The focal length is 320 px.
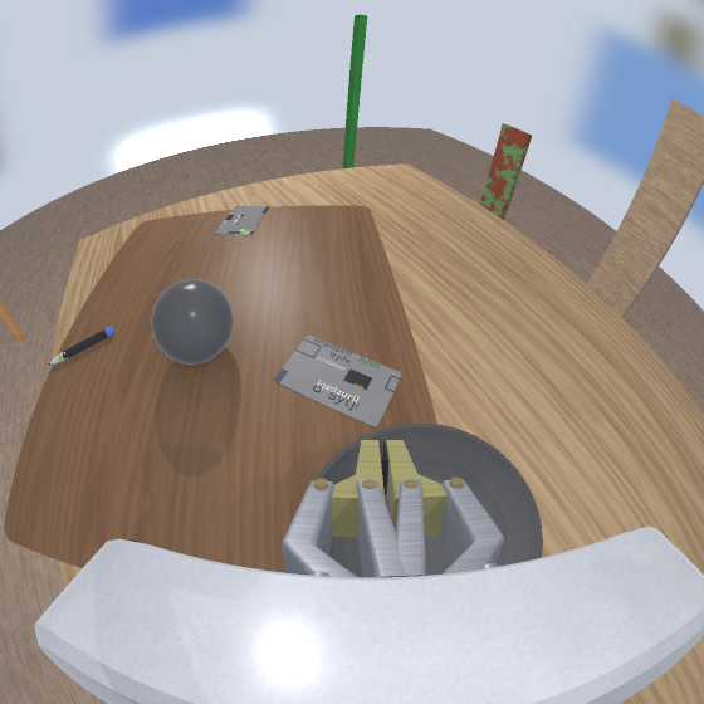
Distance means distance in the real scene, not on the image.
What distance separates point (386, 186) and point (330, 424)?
450 mm

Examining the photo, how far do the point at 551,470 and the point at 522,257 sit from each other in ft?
1.020

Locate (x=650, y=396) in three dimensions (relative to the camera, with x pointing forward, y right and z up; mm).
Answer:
(256, 344, -51)

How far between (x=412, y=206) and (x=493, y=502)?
1.407 feet

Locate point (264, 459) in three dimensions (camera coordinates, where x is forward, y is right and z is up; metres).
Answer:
(0.201, -0.058, -0.071)

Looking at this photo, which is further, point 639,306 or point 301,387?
point 639,306

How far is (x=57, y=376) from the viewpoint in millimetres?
219

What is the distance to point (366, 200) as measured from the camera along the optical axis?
1.512 feet

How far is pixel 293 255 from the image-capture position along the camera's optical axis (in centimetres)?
34.8

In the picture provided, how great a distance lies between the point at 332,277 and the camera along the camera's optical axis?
1.073ft

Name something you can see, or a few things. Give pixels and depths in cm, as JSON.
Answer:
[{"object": "ball", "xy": [192, 321], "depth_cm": 20.1}, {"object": "pen", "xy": [83, 345], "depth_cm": 23.7}, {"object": "card", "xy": [340, 380], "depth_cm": 24.5}]

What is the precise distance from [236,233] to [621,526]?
0.513 metres

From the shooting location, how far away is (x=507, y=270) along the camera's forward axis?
0.370 meters

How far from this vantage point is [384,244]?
377 mm

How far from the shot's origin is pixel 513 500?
170 mm

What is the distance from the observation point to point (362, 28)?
1.046 meters

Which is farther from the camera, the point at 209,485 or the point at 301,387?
the point at 301,387

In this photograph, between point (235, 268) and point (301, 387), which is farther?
point (235, 268)
